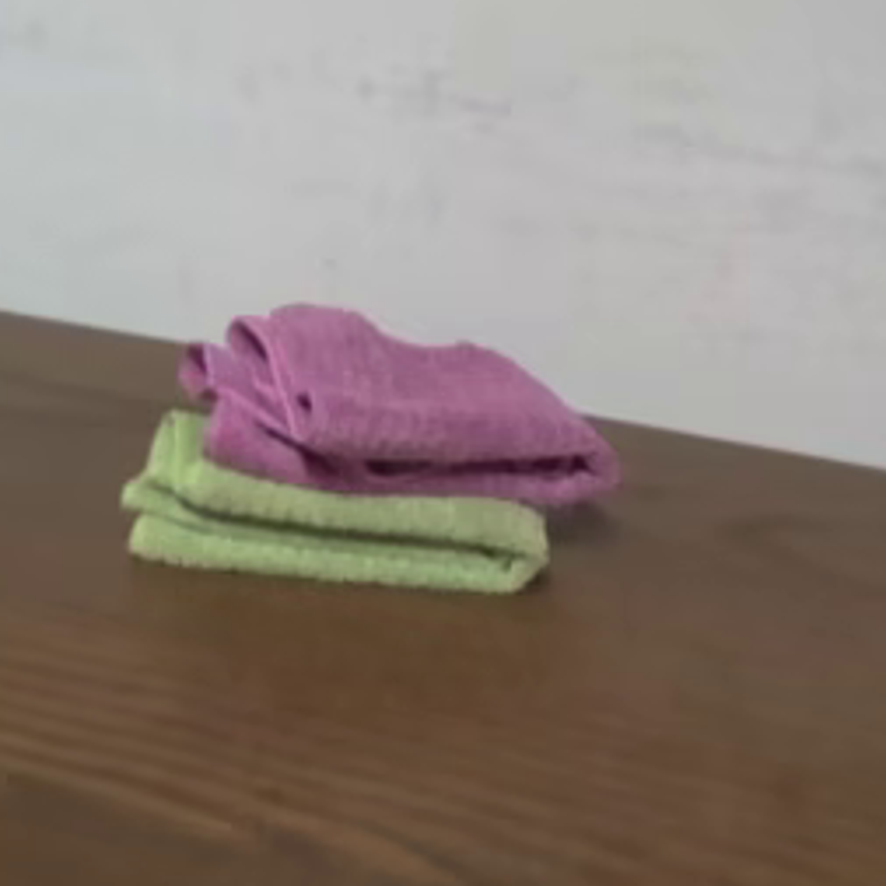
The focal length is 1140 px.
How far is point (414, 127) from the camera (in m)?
0.604
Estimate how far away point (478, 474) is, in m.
0.451
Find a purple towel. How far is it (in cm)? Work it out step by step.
Location: (358, 411)
Edge pixels: (182, 377), (601, 437)
Apparent span = √((601 − 182)² + (437 − 377)²) = 423 px
Actual span ≈ 16.8 cm
Distance from the camera = focal length × actual span ÷ apparent span = 1140 × 16.8 ÷ 423 = 45.3 cm
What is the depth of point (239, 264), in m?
0.655
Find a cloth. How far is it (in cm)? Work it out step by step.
Location: (225, 520)
Edge pixels: (138, 478), (532, 577)
Apparent span = √((532 − 138)² + (577 − 478)²) = 406 px
Actual span ≈ 15.9 cm
Distance from the camera = focal length × actual span ÷ apparent span = 1140 × 15.9 ÷ 406 = 44.6 cm
